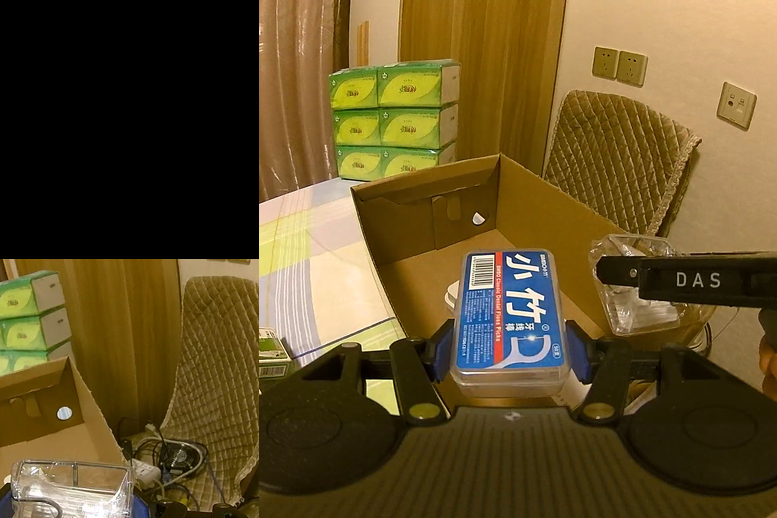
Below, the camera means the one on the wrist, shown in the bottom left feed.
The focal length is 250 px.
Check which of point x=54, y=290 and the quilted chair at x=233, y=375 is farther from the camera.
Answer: the quilted chair at x=233, y=375
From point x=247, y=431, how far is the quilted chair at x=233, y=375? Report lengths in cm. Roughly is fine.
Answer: 14 centimeters
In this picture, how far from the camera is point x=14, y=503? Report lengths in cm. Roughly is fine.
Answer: 11 centimeters
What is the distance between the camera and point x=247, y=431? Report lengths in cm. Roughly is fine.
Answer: 59 centimeters
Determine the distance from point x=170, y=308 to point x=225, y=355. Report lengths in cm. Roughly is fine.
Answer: 30 centimeters
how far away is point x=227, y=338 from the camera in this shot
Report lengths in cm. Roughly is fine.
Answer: 62 centimeters
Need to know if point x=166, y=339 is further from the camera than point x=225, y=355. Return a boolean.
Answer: true
